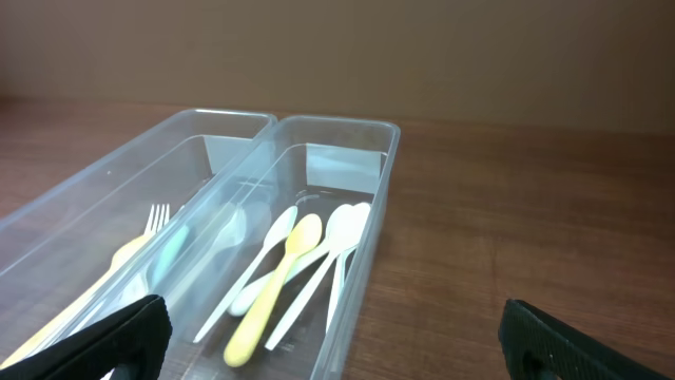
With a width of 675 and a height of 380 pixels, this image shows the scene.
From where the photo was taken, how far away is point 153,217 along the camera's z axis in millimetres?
390

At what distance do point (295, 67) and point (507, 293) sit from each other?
483 millimetres

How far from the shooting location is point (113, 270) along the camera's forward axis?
0.326 metres

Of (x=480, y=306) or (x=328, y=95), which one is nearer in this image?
(x=480, y=306)

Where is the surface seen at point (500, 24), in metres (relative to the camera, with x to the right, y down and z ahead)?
(0.238, -0.235, 0.486)

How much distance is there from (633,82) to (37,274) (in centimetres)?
74.9

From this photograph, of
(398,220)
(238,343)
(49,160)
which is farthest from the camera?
(49,160)

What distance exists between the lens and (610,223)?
1.190 ft

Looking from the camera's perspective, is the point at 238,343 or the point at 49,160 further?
the point at 49,160

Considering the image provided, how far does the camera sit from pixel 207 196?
0.283 meters

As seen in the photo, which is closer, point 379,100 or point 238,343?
point 238,343

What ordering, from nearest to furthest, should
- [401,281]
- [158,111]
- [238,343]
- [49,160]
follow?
[238,343] → [401,281] → [49,160] → [158,111]

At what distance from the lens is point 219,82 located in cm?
65.6

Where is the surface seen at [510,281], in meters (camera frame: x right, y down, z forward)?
(0.159, 0.083, 0.306)

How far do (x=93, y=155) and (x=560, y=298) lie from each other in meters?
0.649

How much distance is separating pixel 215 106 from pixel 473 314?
605 millimetres

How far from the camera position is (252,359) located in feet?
0.843

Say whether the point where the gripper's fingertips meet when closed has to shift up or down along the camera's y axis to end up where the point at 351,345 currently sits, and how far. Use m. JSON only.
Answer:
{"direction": "down", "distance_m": 0.087}

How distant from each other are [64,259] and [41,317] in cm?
5.1

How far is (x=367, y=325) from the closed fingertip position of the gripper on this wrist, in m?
0.199

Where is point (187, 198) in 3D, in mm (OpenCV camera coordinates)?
(-187, 13, 434)

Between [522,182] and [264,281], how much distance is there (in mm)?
339

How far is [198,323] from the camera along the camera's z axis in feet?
0.938

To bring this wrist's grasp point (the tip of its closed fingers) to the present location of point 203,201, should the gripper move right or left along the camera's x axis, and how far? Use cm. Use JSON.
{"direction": "left", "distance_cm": 10.7}

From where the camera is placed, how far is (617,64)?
0.480m

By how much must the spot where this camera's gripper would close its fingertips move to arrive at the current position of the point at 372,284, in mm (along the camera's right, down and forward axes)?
(35, 52, 216)

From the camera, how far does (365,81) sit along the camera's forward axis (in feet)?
1.919
